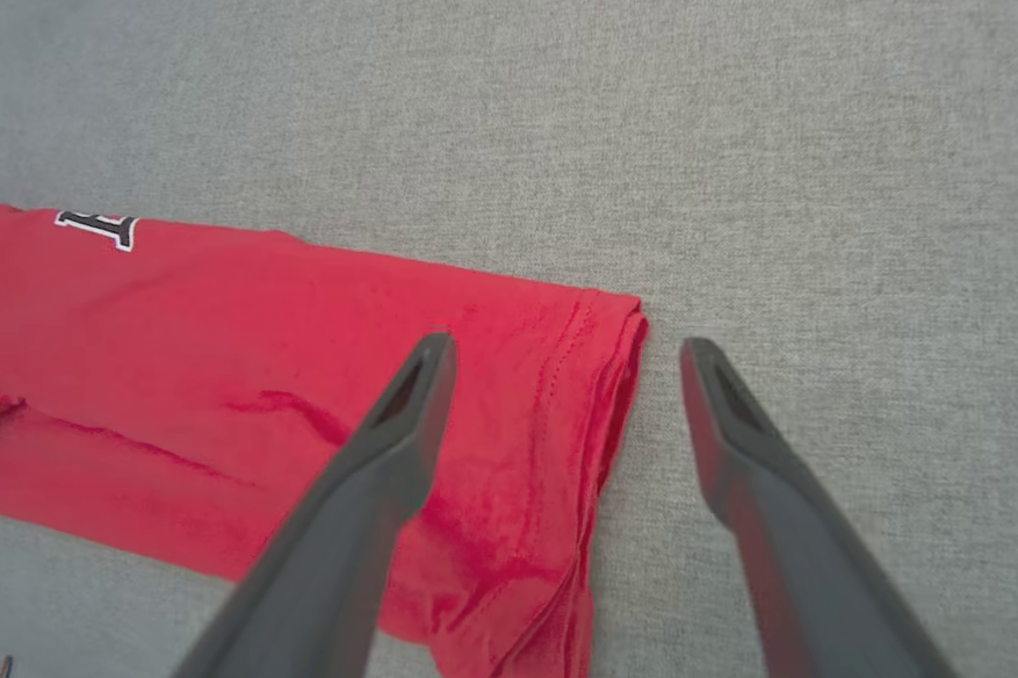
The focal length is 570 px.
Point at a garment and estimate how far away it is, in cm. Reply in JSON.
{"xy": [161, 355], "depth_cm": 22.6}
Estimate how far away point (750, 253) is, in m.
0.176
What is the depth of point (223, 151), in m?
0.261
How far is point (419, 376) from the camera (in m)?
0.093
